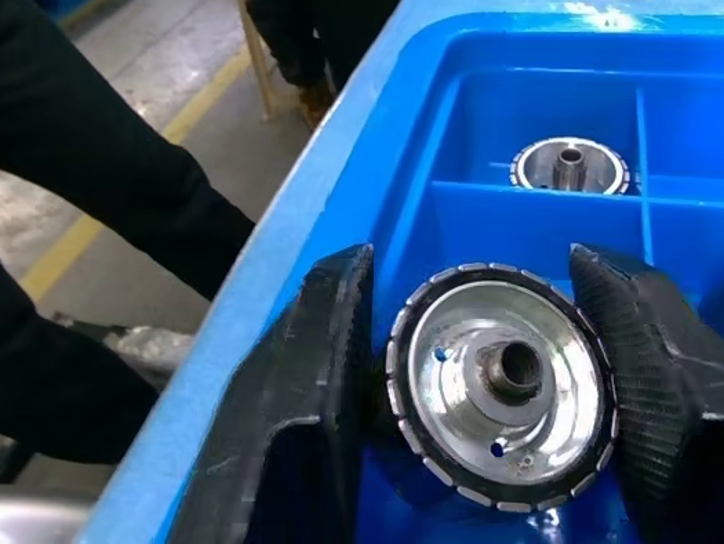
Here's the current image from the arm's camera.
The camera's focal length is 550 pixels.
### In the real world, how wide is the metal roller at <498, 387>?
1.3 inches

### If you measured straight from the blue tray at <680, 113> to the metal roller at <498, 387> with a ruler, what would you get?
4.9 inches

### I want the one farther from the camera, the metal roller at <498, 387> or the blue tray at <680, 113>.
The blue tray

